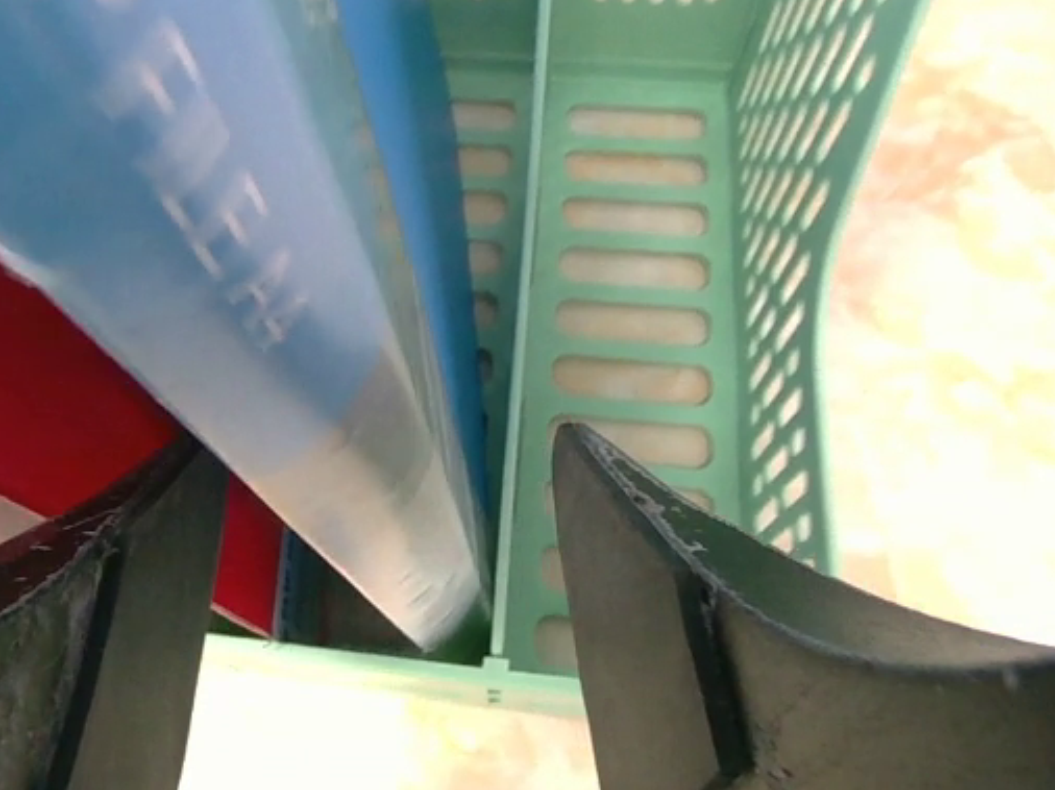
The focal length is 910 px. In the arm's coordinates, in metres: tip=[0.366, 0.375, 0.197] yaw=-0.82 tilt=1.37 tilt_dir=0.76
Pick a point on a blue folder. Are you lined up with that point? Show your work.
Blue folder: at (217, 232)
Going straight down, the gripper lands at: (389, 445)
Offset right in the image ≈ -0.010 m
Offset up in the image ≈ -0.009 m, ignoring height (the point only appears above the landing spot because of the viewpoint)
Image right, in the arm's axes = (cos(yaw), sin(yaw)) = (cos(-0.82), sin(-0.82)) = (0.682, -0.731)
Image up, in the arm's axes = (-sin(yaw), cos(yaw)) = (0.731, 0.682)
Move = offset right × image right + offset up × image up = -0.010 × (0.682, -0.731) + (-0.009) × (0.731, 0.682) = (-0.013, 0.001) m
Target = tip + move = (0.366, 0.375) + (-0.013, 0.001) = (0.353, 0.376) m
Distance to move = √((-0.013)² + 0.001²) = 0.013 m
Lined up (within 0.02 m)? 0.013 < 0.02, so yes
